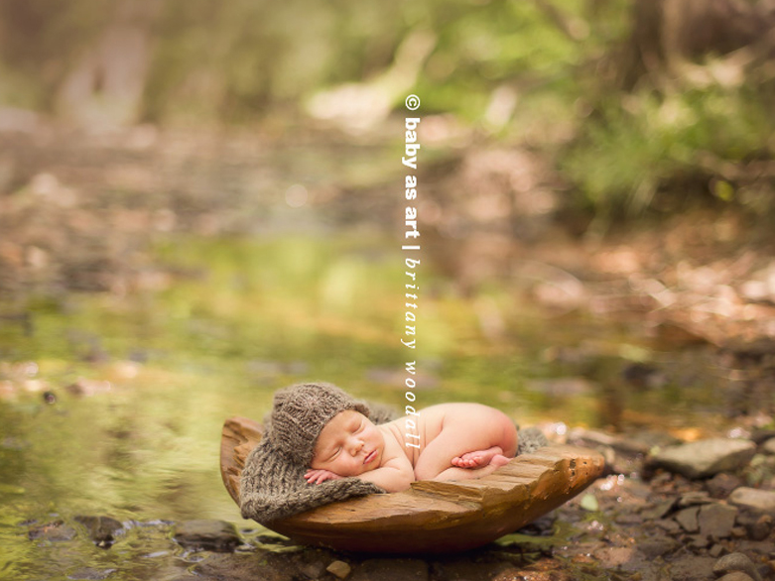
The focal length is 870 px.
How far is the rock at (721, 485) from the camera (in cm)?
271.9
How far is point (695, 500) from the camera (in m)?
2.559
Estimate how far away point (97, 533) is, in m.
2.312
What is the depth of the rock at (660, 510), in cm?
256.2
